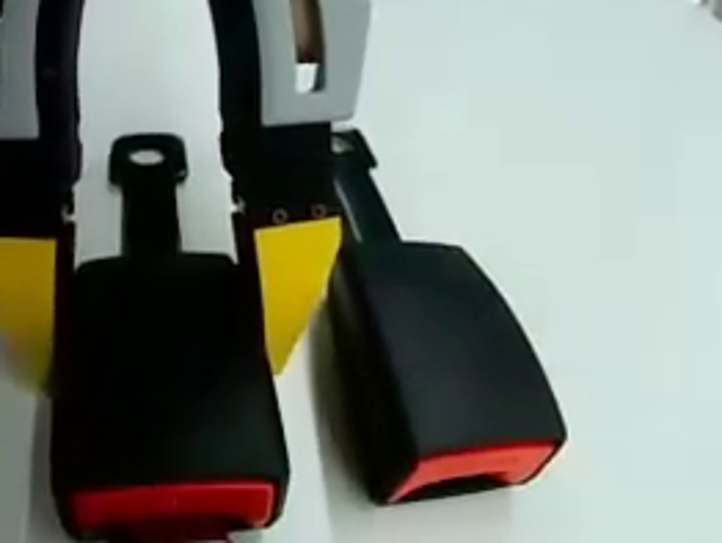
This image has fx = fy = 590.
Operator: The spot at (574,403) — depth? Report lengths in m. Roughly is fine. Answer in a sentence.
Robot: The spot at (574,403) has a depth from the camera of 0.20 meters.
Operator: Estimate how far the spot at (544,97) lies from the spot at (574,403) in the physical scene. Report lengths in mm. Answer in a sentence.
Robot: A string stretched from the spot at (574,403) to the spot at (544,97) would measure 214 millimeters.
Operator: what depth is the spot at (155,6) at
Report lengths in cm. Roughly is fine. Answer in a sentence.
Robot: The camera is separated from the spot at (155,6) by 31 centimeters.
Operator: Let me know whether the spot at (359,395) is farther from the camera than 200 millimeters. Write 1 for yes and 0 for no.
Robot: 0
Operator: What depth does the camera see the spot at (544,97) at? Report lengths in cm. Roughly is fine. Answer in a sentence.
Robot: The spot at (544,97) lies at roughly 34 centimeters from the camera.
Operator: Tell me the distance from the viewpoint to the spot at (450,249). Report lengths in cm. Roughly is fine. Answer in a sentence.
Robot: The spot at (450,249) sits 18 centimeters from the camera.
